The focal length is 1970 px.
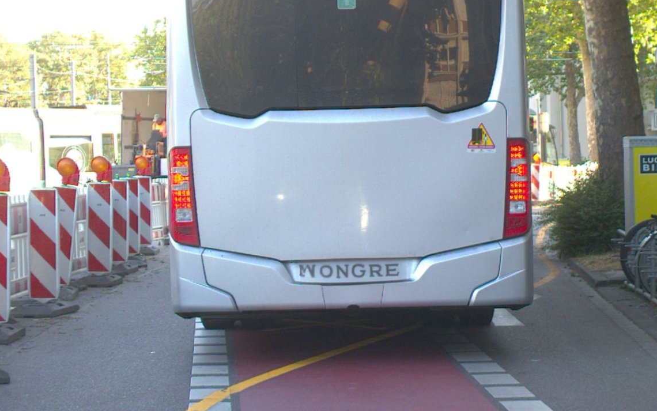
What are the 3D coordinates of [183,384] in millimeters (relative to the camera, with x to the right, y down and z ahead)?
(-949, 1162, 12954)

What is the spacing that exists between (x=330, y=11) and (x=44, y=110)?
50.3 metres

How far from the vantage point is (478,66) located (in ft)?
42.8

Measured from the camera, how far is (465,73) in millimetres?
13076

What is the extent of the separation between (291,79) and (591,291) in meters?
8.41

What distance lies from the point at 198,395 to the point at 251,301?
43.0 inches

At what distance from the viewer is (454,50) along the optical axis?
13.0m

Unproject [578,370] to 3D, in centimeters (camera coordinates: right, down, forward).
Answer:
(170, 111, 1347)

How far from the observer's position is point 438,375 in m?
13.3

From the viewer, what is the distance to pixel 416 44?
13061mm

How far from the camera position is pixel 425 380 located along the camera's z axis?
42.7 feet

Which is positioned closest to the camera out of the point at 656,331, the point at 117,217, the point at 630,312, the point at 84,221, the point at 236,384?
the point at 236,384

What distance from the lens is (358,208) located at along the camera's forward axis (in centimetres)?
1310

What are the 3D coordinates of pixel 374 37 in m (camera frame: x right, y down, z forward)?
(0.31, -1.11, 13.04)

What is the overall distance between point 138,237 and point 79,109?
39277 millimetres

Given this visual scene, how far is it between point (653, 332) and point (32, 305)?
21.1 ft

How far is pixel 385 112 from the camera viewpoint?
42.8 feet

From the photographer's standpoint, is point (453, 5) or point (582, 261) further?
point (582, 261)

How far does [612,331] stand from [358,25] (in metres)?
4.50

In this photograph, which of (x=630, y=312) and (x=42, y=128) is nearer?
(x=630, y=312)

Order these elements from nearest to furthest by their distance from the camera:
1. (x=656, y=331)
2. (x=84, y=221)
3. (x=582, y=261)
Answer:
(x=656, y=331)
(x=84, y=221)
(x=582, y=261)

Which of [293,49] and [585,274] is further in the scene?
[585,274]

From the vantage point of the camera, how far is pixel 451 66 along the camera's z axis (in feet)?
42.9
